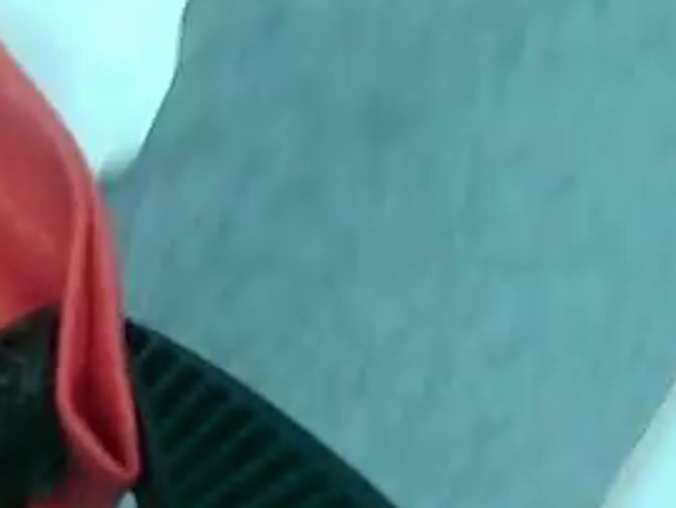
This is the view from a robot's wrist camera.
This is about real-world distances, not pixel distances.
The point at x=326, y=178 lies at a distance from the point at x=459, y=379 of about 10.2 centimeters.
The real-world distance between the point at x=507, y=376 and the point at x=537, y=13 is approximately 13.4 centimeters.
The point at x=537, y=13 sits 40.4 centimeters from the camera.
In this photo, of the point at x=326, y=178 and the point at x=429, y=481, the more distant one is the point at x=429, y=481.
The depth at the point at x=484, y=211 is 41.4 centimeters.
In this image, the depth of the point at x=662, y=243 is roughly 47.6 centimeters.
